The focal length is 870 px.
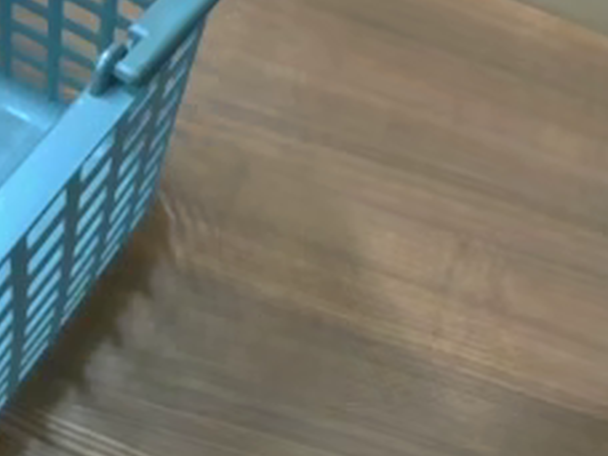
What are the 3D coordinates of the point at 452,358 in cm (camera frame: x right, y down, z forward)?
(10.1, 8.8, 58.5)

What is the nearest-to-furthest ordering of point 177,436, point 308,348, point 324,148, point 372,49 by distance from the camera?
point 177,436 → point 308,348 → point 324,148 → point 372,49

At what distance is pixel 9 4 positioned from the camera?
549 mm

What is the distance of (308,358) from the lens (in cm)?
56.5

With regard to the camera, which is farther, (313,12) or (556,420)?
(313,12)

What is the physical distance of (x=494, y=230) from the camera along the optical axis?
64.9 centimetres

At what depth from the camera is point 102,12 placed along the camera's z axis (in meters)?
0.503

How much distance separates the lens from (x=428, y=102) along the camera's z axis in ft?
2.308

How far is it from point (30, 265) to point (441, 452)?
312mm

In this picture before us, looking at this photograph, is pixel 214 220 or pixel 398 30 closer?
pixel 214 220

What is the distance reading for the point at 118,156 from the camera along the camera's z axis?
355 millimetres

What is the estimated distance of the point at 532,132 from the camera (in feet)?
2.331

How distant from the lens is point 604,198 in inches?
27.02

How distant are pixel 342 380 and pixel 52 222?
0.901 ft

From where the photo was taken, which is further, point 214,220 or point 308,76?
point 308,76

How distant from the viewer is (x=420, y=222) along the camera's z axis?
640mm

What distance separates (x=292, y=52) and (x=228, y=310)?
241 mm

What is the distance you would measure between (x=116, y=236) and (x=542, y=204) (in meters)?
0.353

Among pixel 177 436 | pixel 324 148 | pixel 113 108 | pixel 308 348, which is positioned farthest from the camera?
pixel 324 148

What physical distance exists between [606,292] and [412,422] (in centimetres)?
19.4

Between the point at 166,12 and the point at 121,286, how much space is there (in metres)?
0.289

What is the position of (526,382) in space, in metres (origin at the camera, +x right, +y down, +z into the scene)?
(0.152, 0.105, 0.586)

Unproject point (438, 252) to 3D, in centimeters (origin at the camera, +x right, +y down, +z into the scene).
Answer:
(9.9, 1.7, 62.8)
